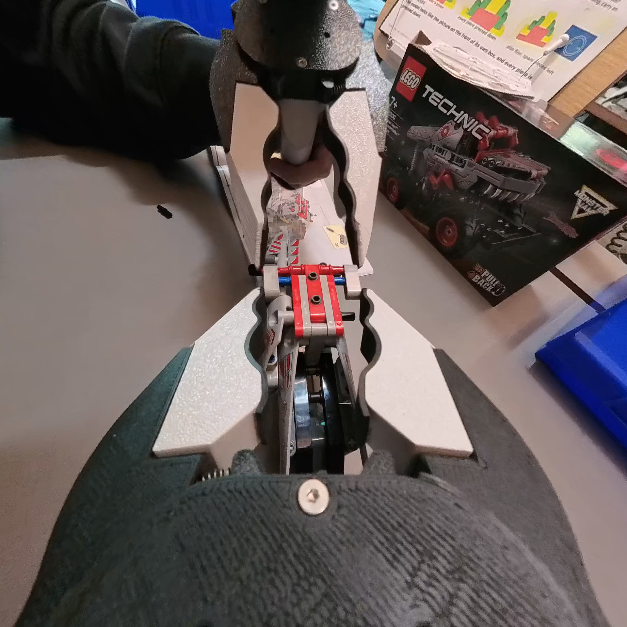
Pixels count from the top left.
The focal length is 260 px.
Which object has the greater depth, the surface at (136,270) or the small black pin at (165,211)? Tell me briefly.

the small black pin at (165,211)

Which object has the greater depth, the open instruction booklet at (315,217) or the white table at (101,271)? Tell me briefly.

the open instruction booklet

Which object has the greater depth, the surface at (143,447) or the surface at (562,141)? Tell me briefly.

the surface at (562,141)

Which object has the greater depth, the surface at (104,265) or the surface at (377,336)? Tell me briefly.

the surface at (104,265)

